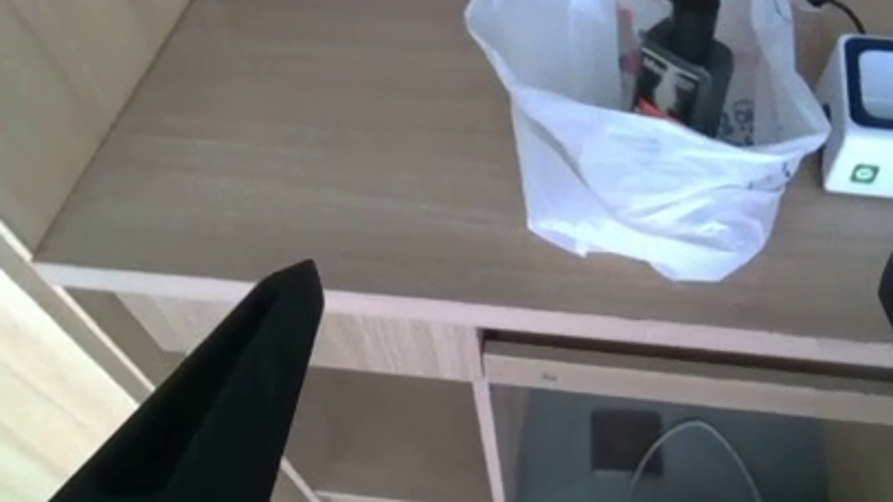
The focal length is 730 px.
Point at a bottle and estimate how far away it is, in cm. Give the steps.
Location: (685, 69)
Opposite edges: (641, 49), (731, 67)
Size in pixels = √((731 - 641)² + (67 - 49)²) = 92 px
Actual size ≈ 6.2 cm
Distance from the camera = focal length · actual size / size in pixels = 730 · 6.2 / 92 = 49.2 cm
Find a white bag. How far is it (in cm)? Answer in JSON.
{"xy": [650, 191], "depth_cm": 44.9}
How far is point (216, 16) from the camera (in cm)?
66.2
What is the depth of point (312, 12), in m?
0.668
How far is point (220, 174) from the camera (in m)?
0.553
